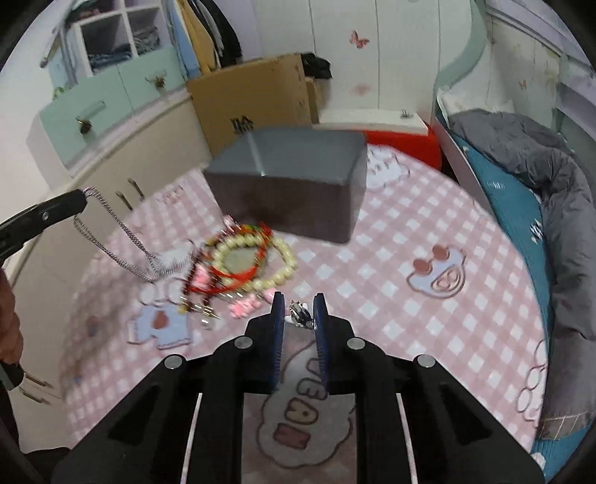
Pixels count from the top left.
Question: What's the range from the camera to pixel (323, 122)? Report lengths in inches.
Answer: 46.4 in.

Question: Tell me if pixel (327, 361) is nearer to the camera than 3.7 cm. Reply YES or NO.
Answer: NO.

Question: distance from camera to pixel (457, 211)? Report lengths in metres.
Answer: 0.207 m.

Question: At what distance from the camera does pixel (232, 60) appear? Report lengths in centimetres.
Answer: 101.5 cm.

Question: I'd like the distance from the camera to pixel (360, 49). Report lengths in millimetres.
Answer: 989 mm.

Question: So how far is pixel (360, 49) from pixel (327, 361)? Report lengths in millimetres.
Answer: 1568 mm.

